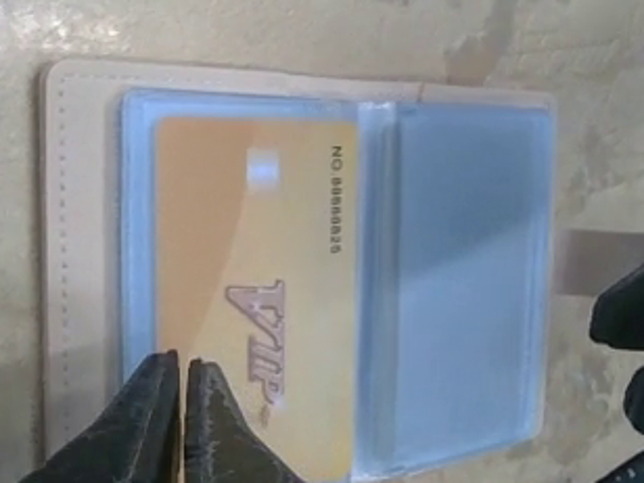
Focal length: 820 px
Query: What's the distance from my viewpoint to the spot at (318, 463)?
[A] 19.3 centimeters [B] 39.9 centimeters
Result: A
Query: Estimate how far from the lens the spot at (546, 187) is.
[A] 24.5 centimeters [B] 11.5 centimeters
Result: A
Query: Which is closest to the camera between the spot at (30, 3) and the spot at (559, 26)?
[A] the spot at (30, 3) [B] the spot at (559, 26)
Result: A
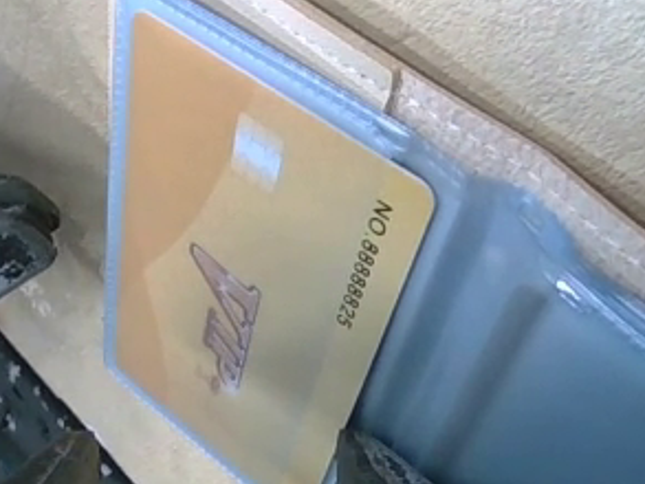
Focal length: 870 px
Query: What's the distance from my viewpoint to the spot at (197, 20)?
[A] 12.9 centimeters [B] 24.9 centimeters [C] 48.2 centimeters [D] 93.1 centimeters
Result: A
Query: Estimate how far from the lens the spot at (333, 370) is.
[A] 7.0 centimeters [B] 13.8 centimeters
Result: B
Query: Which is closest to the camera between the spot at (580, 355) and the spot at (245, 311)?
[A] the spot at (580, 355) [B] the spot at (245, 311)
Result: A
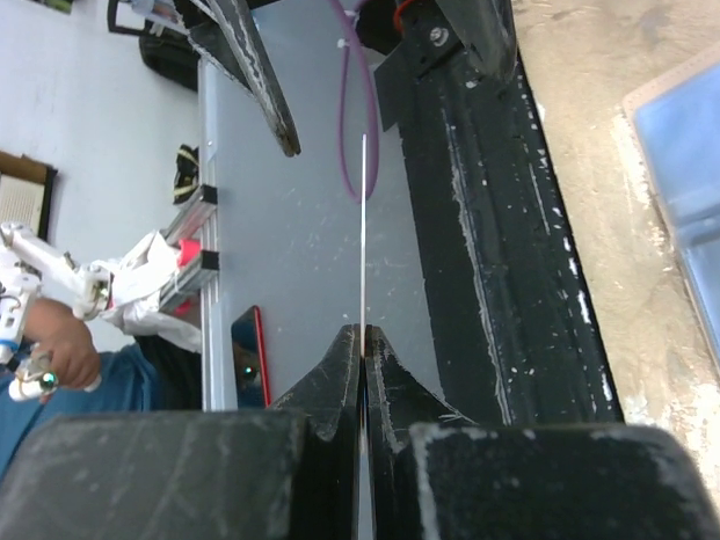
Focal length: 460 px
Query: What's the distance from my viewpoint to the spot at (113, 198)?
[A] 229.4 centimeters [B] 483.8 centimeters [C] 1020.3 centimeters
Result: A
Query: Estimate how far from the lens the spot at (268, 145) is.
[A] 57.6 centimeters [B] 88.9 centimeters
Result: A
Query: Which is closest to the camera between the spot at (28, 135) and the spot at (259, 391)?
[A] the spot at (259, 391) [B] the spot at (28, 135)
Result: A
